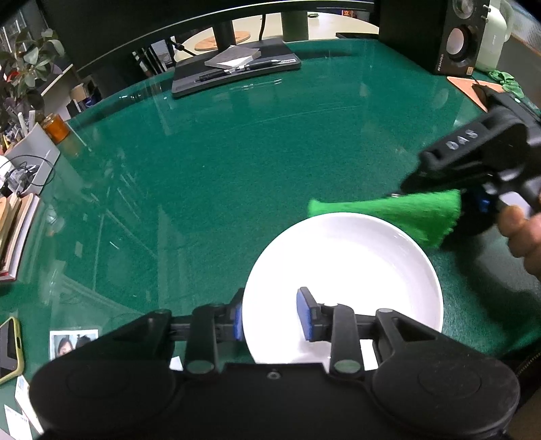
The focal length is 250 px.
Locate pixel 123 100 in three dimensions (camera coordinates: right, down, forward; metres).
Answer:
(-0.307, -0.271, 0.390)

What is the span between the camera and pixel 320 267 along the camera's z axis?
154 mm

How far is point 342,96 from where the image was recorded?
0.303 metres

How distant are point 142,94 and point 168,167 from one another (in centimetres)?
26.3

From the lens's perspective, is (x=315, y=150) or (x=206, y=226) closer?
(x=206, y=226)

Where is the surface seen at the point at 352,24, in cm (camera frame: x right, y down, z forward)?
(28.2, -76.2, 65.0)

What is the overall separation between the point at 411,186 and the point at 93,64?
48.1 cm

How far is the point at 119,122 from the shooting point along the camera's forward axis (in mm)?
341

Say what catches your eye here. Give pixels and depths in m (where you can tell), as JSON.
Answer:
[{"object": "black tray", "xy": [233, 73], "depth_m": 0.344}, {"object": "green counter", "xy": [216, 176], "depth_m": 0.246}, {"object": "bright green cloth", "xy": [402, 213], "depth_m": 0.143}, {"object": "bowl", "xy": [345, 278], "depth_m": 0.154}, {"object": "speaker", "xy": [453, 37]}, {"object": "phone", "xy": [8, 349]}]

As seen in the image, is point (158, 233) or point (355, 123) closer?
point (158, 233)

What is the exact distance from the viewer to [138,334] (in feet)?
0.246

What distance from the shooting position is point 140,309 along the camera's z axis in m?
0.184

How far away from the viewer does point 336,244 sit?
15.1cm

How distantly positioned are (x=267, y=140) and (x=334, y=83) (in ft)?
0.550

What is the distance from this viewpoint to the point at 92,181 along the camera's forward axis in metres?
0.273

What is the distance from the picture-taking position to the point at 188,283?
19.3 cm

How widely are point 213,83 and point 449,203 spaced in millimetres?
369

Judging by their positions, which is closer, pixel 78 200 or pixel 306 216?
pixel 306 216
